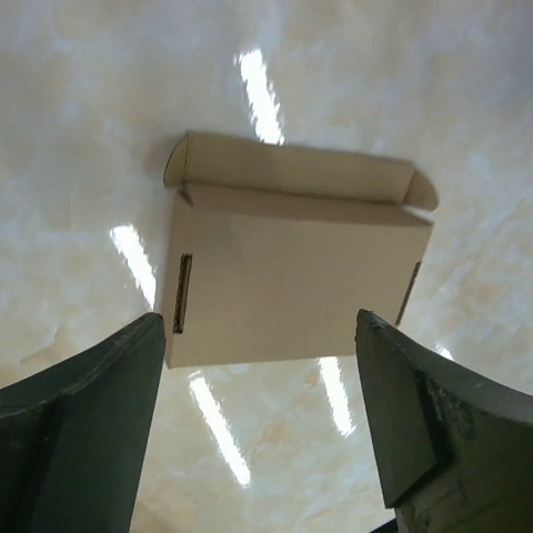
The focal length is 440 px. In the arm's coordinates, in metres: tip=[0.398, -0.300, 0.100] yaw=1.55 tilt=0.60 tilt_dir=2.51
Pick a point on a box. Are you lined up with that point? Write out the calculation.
Box: pixel (292, 238)
Spot straight below the gripper: (218, 271)
Offset right in the picture ≈ 0.035 m
Offset up in the picture ≈ 0.012 m
Picture right, in the arm's axes = (cos(yaw), sin(yaw)) = (cos(1.55), sin(1.55)) = (0.021, 1.000)
Picture up, in the arm's axes = (-sin(yaw), cos(yaw)) = (-1.000, 0.021)
Move = offset right · picture right + offset up · picture up = 0.035 · (0.021, 1.000) + 0.012 · (-1.000, 0.021) = (-0.011, 0.035) m
New position = tip + move = (0.398, -0.300) + (-0.011, 0.035) = (0.387, -0.265) m
Length of the move = √((-0.011)² + 0.035²) = 0.037 m
Lined up (within 0.02 m)? 0.037 ≥ 0.02, so no
